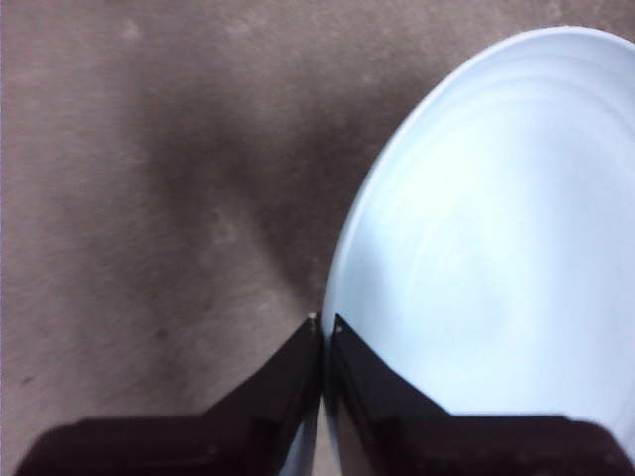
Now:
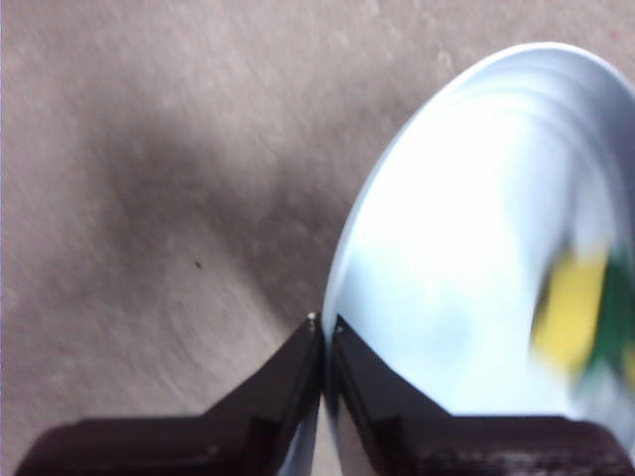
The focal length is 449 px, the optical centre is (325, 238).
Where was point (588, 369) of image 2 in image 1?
out of view
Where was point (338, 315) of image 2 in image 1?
on the gripper
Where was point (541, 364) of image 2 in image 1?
out of view
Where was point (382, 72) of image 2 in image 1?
hidden
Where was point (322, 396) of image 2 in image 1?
on the gripper
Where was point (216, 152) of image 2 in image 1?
hidden
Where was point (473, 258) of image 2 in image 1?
out of view
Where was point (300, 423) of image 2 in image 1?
on the gripper
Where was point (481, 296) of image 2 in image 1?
out of view
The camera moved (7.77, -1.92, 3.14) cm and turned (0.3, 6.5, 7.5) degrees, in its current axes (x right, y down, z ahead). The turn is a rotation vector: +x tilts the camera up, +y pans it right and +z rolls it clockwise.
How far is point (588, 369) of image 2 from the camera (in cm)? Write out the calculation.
Match in image 1: out of view, so can't triangulate
Estimated depth ≈ 19.1 cm
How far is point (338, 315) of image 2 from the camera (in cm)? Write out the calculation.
Match in image 1: it moves with the camera, so can't triangulate
Estimated depth ≈ 12.6 cm
